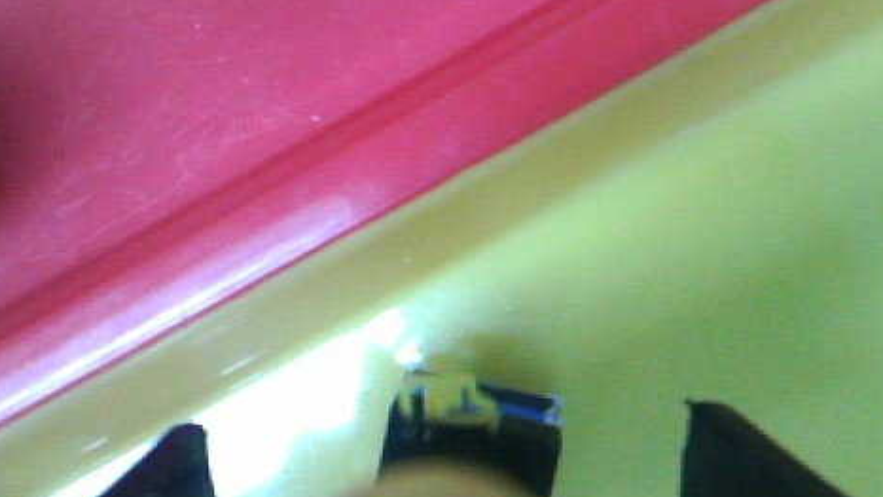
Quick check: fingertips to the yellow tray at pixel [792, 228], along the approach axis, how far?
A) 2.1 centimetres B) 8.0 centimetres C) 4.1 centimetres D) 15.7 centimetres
B
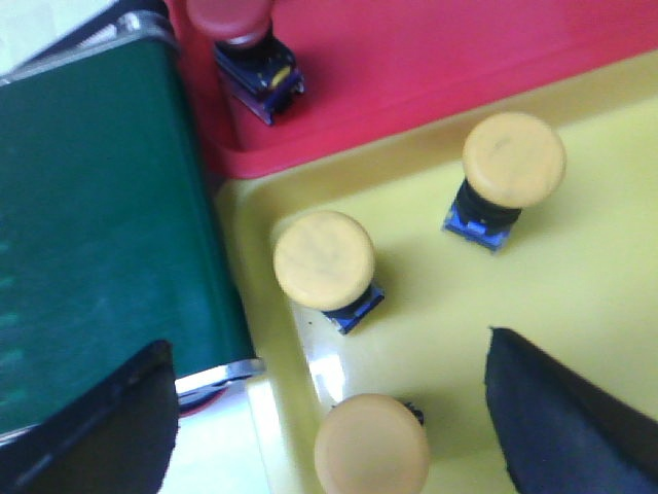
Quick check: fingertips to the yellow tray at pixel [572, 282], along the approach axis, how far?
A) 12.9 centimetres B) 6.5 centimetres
A
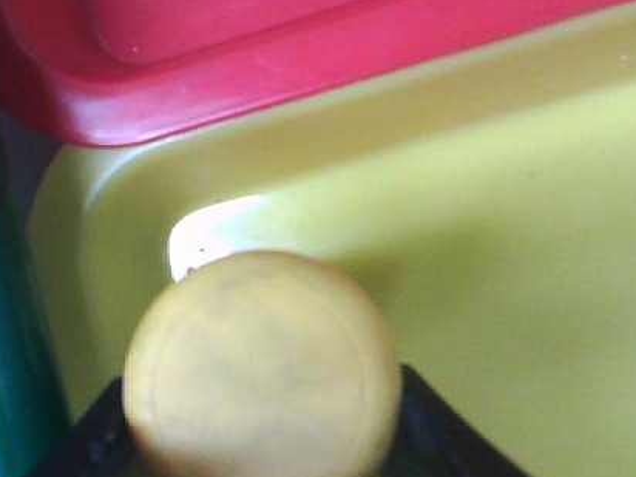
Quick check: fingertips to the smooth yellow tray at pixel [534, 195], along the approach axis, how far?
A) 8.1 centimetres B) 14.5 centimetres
A
